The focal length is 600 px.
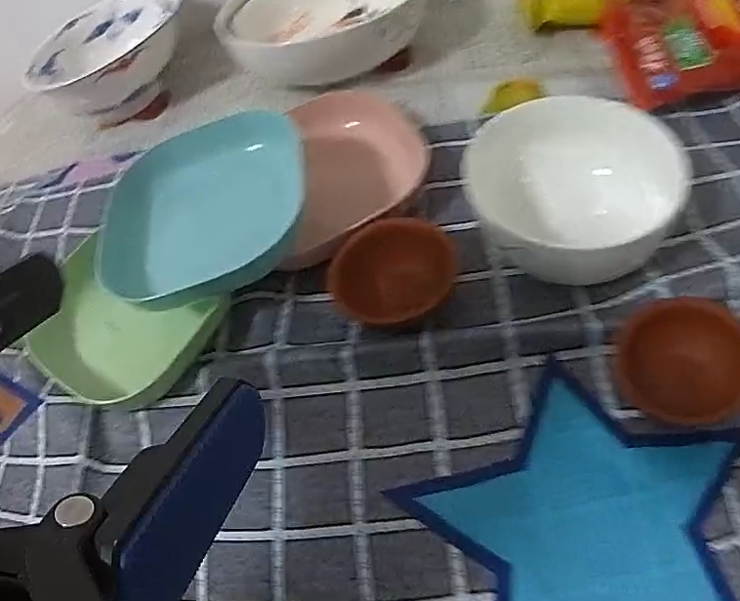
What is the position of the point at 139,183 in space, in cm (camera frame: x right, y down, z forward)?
(-16.7, -7.5, 40.0)

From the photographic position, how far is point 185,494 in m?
0.090

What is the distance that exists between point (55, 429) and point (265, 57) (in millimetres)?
315

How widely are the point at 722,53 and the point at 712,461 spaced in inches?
11.88

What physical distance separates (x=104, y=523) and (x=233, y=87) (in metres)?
0.525

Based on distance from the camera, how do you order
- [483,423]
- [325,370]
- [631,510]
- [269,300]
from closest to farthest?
[631,510]
[483,423]
[325,370]
[269,300]

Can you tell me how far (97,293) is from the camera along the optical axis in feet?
1.327

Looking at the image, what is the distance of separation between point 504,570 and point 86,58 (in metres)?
0.627

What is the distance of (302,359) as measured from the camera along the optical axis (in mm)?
326

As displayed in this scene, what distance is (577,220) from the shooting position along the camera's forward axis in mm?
343

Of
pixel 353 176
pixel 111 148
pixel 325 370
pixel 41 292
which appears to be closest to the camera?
pixel 41 292

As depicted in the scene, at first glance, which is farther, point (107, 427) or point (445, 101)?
point (445, 101)

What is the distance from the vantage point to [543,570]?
243 millimetres

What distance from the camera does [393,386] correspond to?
31.7cm

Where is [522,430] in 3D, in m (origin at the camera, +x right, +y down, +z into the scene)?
(0.072, 0.065, 0.285)

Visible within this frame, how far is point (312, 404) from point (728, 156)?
31.6cm

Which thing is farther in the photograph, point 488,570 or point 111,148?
point 111,148

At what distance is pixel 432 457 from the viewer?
289 mm

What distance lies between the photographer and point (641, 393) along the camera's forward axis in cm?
26.1

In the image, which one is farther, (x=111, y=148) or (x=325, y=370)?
(x=111, y=148)

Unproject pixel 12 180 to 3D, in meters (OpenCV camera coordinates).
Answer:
(-0.380, -0.103, 0.538)

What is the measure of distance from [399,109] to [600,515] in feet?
1.074

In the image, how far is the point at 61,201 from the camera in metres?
0.472
